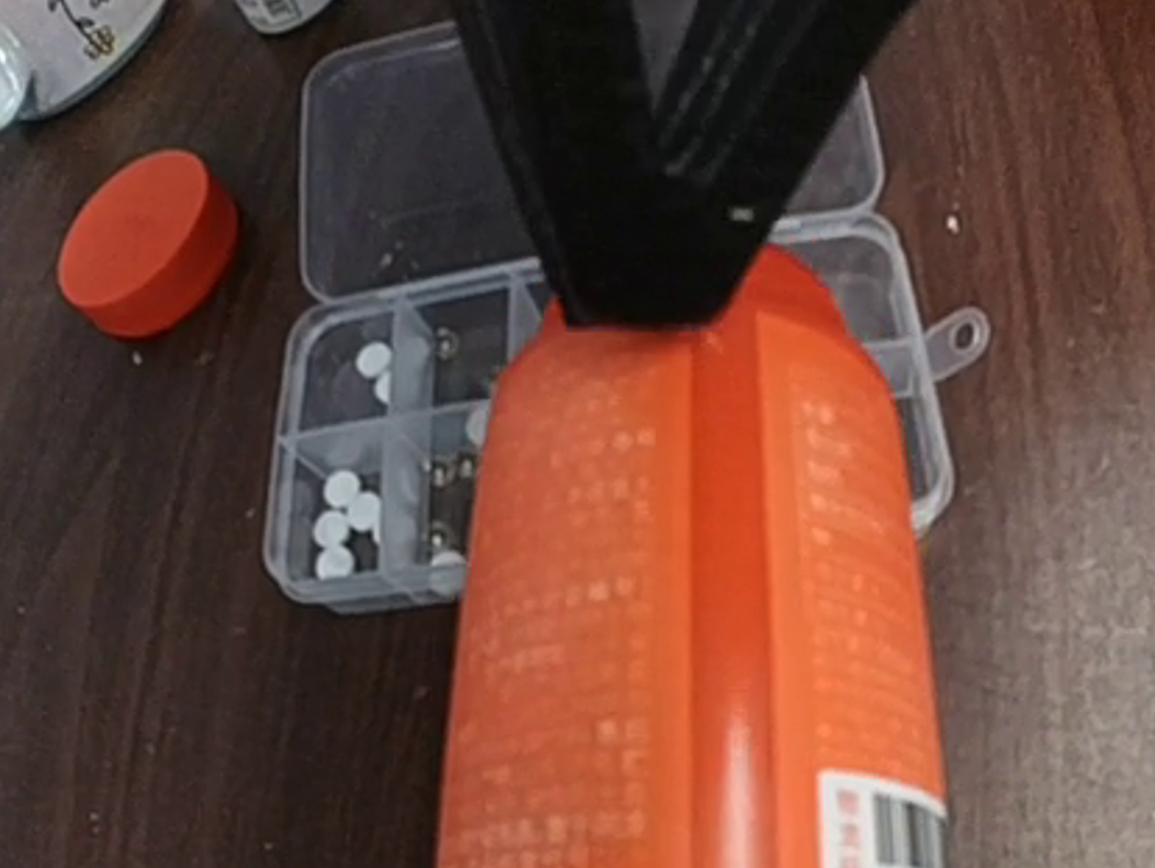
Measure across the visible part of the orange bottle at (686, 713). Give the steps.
Actual size ~ 4.7 cm
Endpoints: (453, 713), (933, 713)
Apparent size = 933 - 453 = 480 px
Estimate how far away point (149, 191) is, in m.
0.214
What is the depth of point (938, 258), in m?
0.189
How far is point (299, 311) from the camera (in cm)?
21.1
